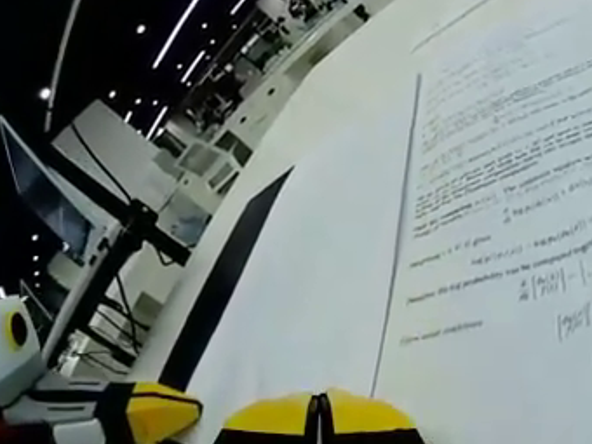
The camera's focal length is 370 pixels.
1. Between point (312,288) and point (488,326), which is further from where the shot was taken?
point (312,288)
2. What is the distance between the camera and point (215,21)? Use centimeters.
514.8
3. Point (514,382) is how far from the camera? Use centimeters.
7.5
